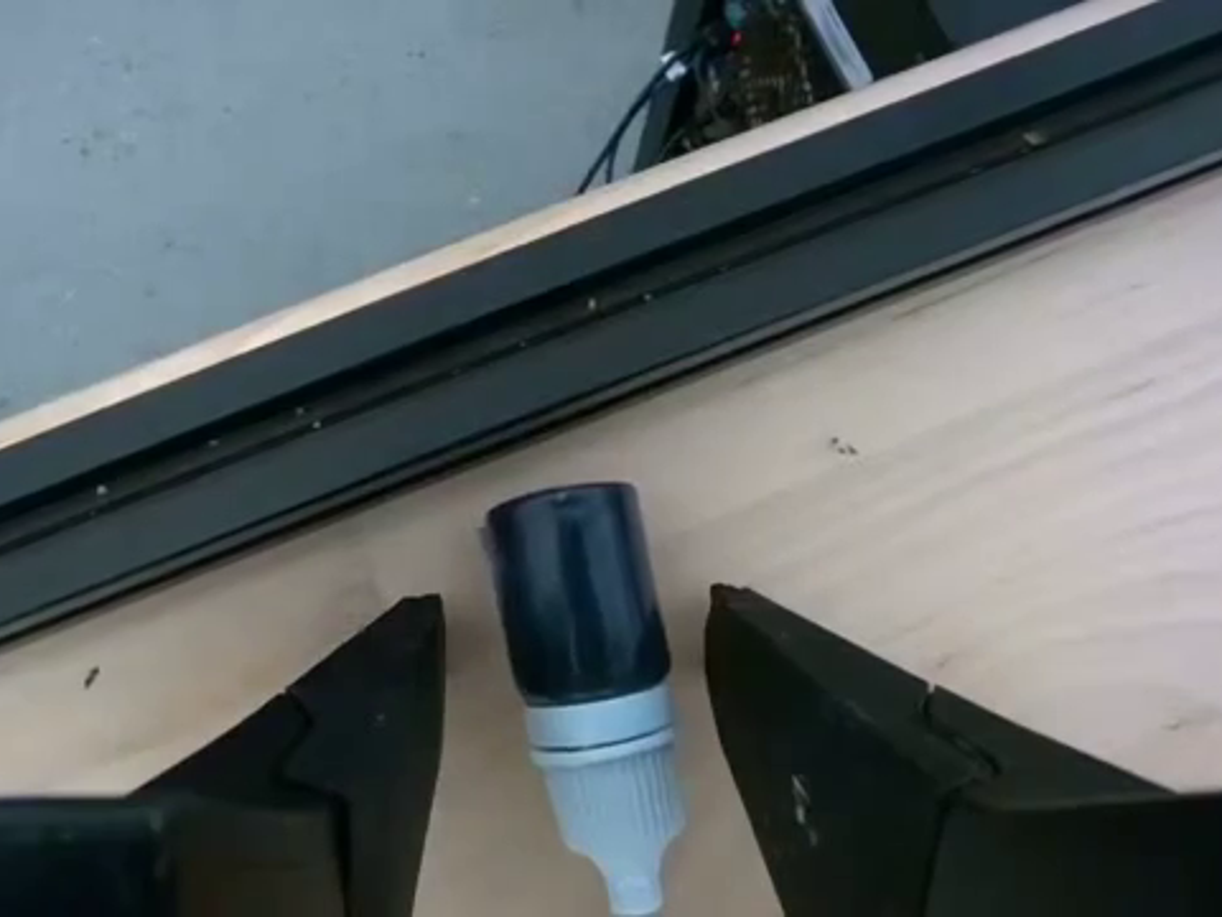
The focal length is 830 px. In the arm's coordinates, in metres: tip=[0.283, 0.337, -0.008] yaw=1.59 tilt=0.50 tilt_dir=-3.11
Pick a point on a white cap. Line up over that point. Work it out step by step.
White cap: pixel (602, 742)
Going straight down, the gripper lands at: (569, 611)
Error right in the picture: about 0.002 m
Error up in the picture: about -0.013 m
Picture right, in the arm's axes = (cos(yaw), sin(yaw)) = (cos(1.59), sin(1.59)) = (-0.019, 1.000)
Picture up, in the arm's axes = (-sin(yaw), cos(yaw)) = (-1.000, -0.019)
Move = error right * picture right + error up * picture up = 0.002 * (-0.019, 1.000) + (-0.013) * (-1.000, -0.019) = (0.013, 0.002) m
Target = tip + move = (0.283, 0.337) + (0.013, 0.002) = (0.296, 0.339) m
Length of the move = sqrt(0.013^2 + 0.002^2) = 0.013 m
Lined up before moving (within 0.02 m)? 0.013 < 0.02, so yes
